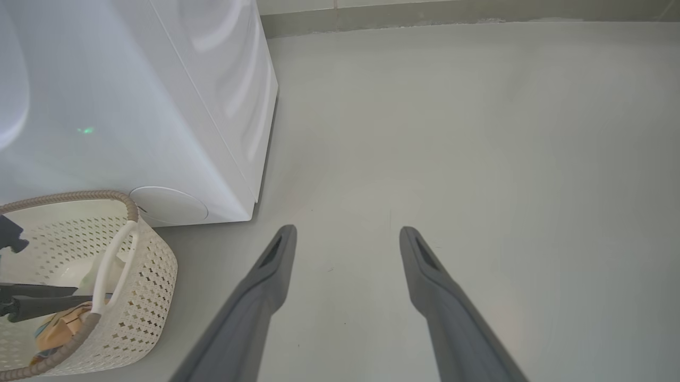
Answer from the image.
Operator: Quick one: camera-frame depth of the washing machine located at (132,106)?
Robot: 23.5 centimeters
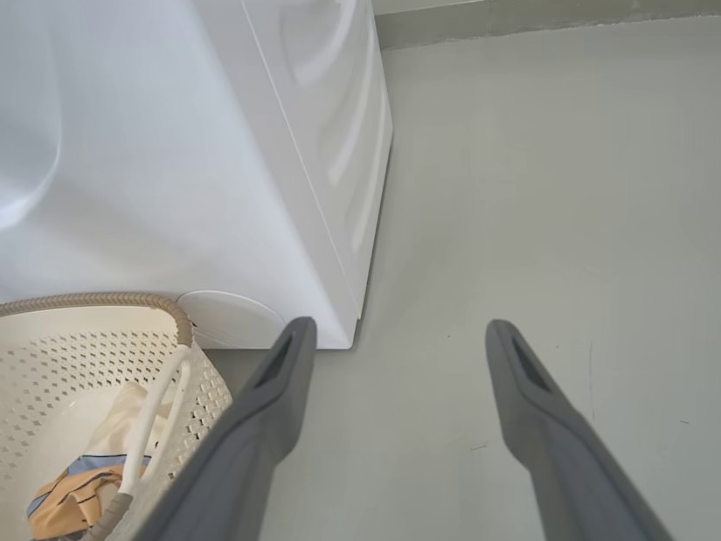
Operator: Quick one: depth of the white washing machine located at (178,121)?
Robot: 23.4 centimeters
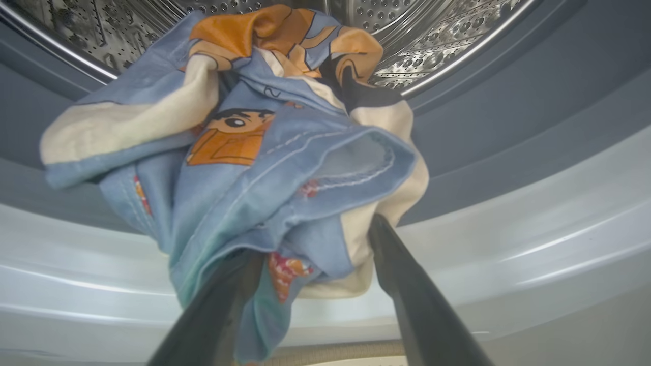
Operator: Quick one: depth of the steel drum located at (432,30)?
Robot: 33.0 centimeters
